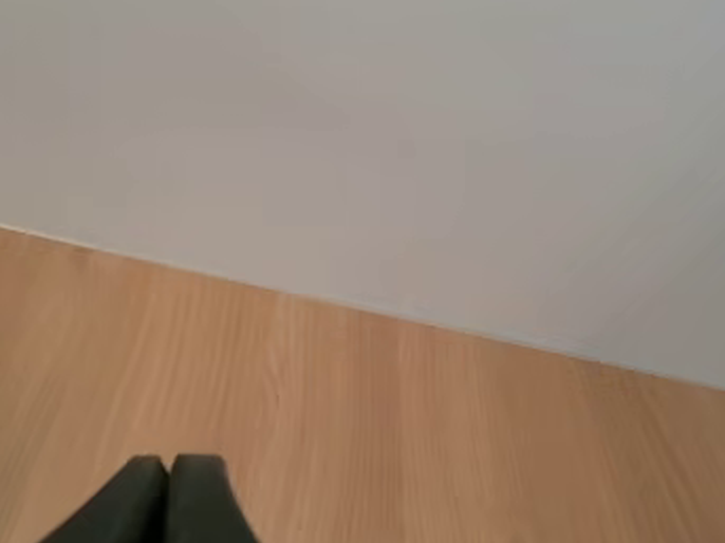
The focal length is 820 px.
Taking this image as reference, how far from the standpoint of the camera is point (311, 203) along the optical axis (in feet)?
1.651

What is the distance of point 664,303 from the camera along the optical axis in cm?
54.8

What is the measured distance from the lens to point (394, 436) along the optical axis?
1.528 ft

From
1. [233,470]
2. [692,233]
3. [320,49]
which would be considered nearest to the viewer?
[233,470]

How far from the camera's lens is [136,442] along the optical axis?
16.12 inches

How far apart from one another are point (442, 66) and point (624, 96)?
3.96 inches

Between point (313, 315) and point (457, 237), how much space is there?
10.3cm

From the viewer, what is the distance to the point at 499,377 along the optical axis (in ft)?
1.747

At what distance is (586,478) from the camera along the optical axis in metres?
0.482

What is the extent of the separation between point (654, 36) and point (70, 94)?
1.053 feet

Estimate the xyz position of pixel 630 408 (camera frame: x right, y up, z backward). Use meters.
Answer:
(0.169, -0.088, -0.544)

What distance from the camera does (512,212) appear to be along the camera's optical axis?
1.666 ft

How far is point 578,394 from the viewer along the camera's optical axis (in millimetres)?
541

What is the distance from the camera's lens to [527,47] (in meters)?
0.446

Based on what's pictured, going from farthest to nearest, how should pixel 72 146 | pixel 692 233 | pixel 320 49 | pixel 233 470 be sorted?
1. pixel 692 233
2. pixel 72 146
3. pixel 320 49
4. pixel 233 470

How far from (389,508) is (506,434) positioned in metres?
0.101

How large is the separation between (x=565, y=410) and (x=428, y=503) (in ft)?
0.435

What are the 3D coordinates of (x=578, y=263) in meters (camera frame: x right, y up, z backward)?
(0.133, 0.005, -0.529)

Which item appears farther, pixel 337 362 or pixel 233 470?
pixel 337 362

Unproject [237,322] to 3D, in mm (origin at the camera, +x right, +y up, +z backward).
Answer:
(-78, -32, -505)

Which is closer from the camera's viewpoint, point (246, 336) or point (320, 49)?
point (320, 49)

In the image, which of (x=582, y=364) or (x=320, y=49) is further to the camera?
(x=582, y=364)

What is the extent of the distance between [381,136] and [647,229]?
6.81 inches
